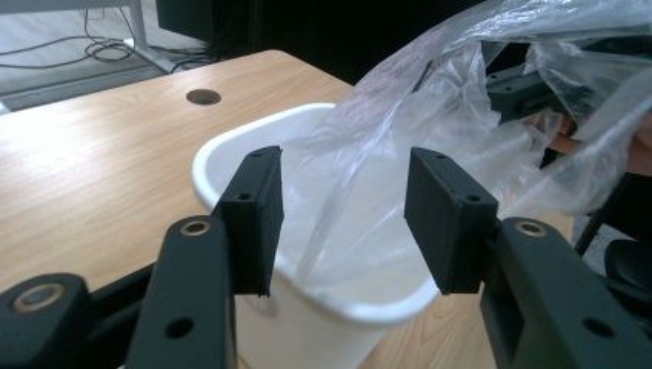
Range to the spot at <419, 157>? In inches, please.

4.0

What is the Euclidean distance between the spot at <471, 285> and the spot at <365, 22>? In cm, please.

145.5

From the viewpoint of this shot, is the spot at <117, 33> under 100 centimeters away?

No

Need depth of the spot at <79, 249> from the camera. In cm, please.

27.6

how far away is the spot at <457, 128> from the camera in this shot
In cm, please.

17.0

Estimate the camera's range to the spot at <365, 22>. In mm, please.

1360

